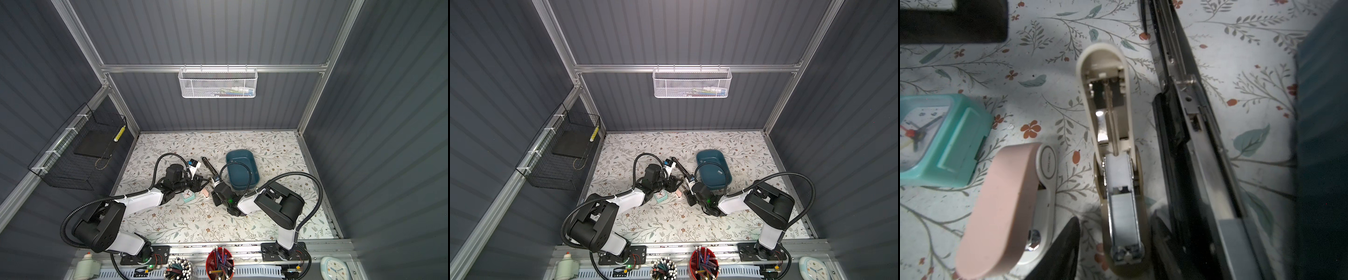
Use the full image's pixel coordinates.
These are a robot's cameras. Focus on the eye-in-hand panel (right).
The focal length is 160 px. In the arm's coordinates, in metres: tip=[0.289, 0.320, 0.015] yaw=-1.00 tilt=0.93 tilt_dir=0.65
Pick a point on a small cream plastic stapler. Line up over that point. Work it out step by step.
Small cream plastic stapler: pixel (1102, 63)
Going straight down, the gripper lands at: (1113, 225)
Error right in the picture ≈ 0.002 m
Error up in the picture ≈ 0.056 m
Picture right, in the arm's axes = (cos(yaw), sin(yaw)) = (cos(-1.00), sin(-1.00)) = (0.540, -0.841)
Picture up, in the arm's axes = (-sin(yaw), cos(yaw)) = (0.841, 0.540)
Move = error right × picture right + error up × picture up = 0.002 × (0.540, -0.841) + 0.056 × (0.841, 0.540) = (0.048, 0.029) m
Target = tip + move = (0.289, 0.320) + (0.048, 0.029) = (0.337, 0.349) m
Distance to move = √(0.048² + 0.029²) = 0.056 m
Already lined up (within 0.02 m)? 0.056 ≥ 0.02, so no
